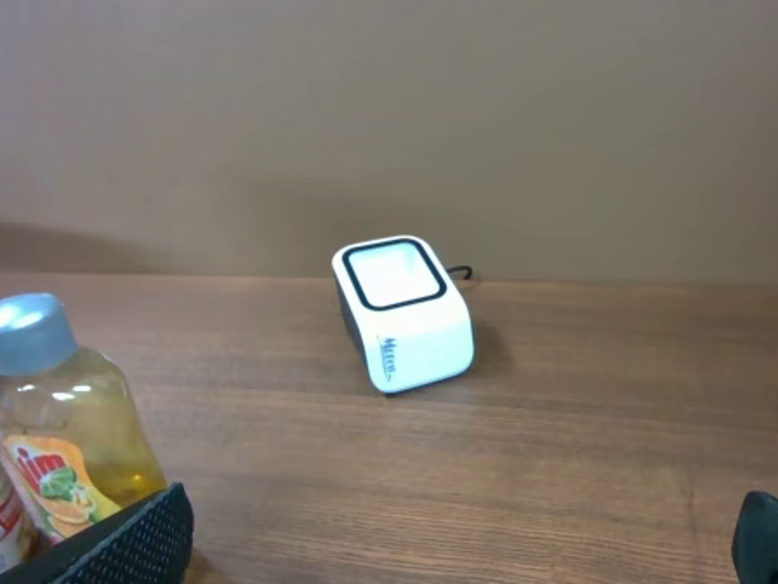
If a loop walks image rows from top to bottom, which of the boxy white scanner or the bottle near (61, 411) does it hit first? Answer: The boxy white scanner
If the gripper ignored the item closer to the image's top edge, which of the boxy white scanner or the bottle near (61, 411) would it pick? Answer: The bottle
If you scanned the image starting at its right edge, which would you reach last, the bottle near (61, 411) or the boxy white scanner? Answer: The bottle
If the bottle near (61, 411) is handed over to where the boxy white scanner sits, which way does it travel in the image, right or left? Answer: Right
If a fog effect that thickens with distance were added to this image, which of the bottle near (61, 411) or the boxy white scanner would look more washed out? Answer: The boxy white scanner
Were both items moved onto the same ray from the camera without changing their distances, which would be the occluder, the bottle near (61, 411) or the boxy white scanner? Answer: The bottle
